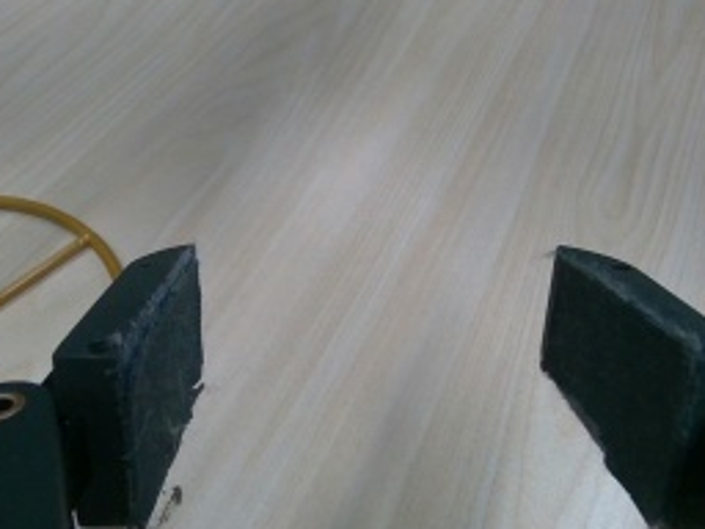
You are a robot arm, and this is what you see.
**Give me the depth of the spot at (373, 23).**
roughly 32.6 cm

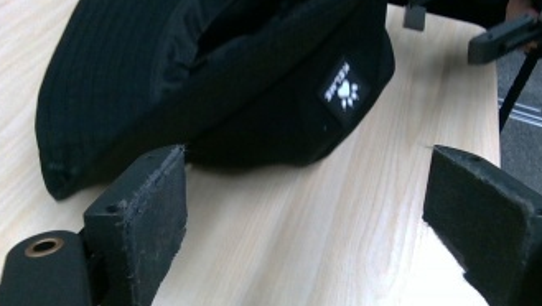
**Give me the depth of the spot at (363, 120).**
roughly 28.7 cm

